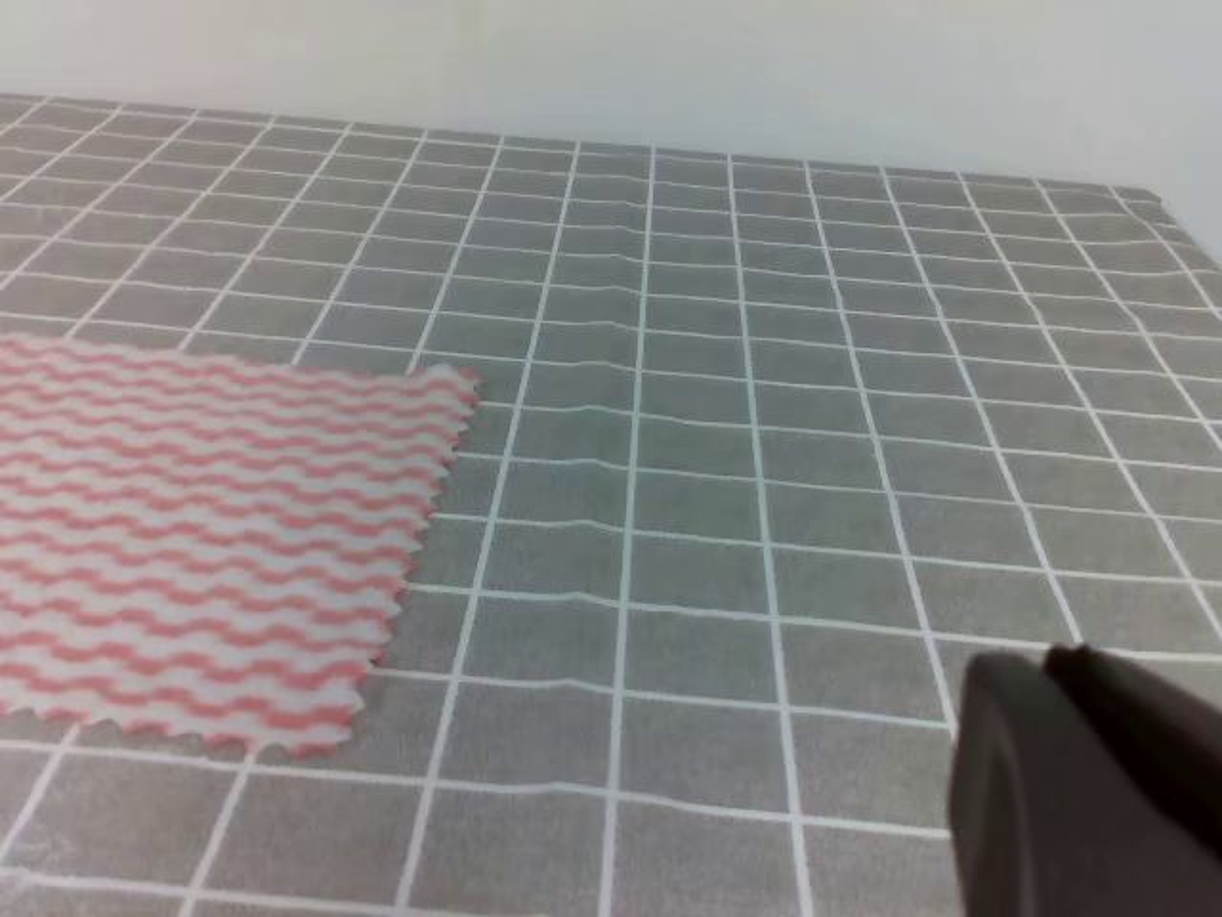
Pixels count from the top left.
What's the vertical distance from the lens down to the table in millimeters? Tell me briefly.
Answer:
The camera is at 234 millimeters.
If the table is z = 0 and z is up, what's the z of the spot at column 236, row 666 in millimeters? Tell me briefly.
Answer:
It's 0 millimeters up.
